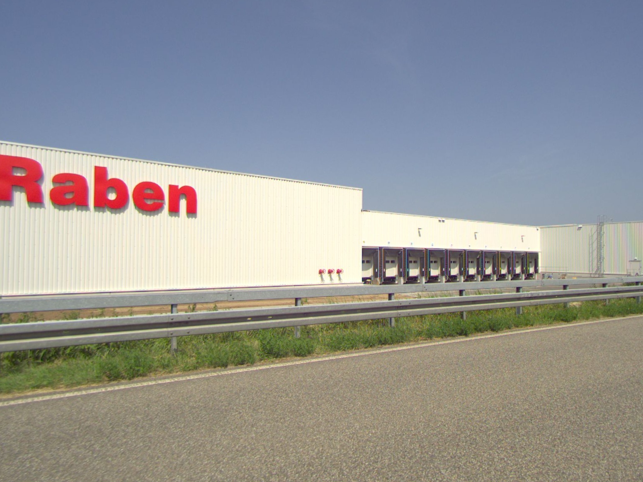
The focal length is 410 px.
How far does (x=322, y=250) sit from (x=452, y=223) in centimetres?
3213

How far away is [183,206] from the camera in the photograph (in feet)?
83.2

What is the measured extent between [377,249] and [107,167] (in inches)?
1278

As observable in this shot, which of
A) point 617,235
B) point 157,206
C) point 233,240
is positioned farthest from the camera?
point 617,235

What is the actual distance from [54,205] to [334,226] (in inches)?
726

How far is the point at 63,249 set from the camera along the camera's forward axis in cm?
2171

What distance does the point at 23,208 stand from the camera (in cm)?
2077

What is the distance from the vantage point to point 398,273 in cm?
5105

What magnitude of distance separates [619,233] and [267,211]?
189 feet

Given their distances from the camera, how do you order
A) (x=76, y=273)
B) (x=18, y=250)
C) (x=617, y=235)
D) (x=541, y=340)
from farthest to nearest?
(x=617, y=235)
(x=76, y=273)
(x=18, y=250)
(x=541, y=340)

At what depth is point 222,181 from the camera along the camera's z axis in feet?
88.1

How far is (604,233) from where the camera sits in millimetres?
62129

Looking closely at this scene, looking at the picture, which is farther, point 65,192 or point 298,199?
point 298,199

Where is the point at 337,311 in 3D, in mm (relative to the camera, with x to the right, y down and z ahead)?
(265, 1150, 6871)

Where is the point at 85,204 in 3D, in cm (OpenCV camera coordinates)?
(-1295, -192, 2238)

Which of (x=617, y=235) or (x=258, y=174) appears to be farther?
(x=617, y=235)

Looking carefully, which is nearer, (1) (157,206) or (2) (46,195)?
(2) (46,195)

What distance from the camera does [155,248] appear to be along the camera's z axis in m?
24.4

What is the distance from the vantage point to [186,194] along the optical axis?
25.4m

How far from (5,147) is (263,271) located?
1563 cm

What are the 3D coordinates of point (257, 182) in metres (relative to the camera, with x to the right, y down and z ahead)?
(-4.43, -3.91, 28.34)

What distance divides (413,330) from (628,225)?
223ft

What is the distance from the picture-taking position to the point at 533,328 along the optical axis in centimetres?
805
